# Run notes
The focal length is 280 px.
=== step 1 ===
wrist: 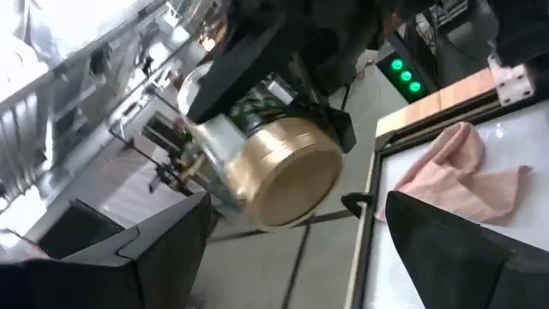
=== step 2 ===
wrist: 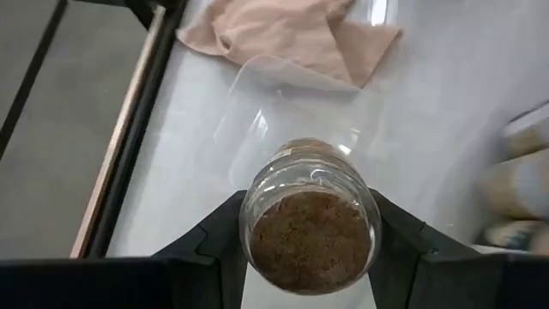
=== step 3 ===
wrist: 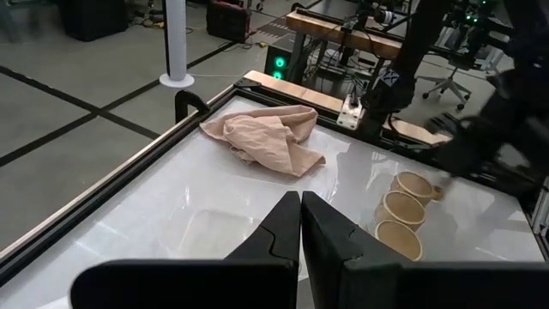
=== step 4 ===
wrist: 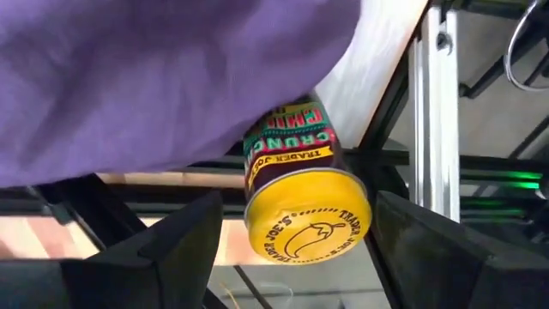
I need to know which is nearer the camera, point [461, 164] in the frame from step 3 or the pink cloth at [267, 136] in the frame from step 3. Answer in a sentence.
Point [461, 164] in the frame from step 3 is nearer.
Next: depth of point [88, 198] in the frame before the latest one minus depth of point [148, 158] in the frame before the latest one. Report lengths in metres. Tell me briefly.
Estimated -0.088 meters.
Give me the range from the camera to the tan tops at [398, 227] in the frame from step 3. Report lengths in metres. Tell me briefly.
0.344 meters, roughly.
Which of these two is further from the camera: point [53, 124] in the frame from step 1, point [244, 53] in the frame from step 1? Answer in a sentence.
Point [53, 124] in the frame from step 1 is further away.
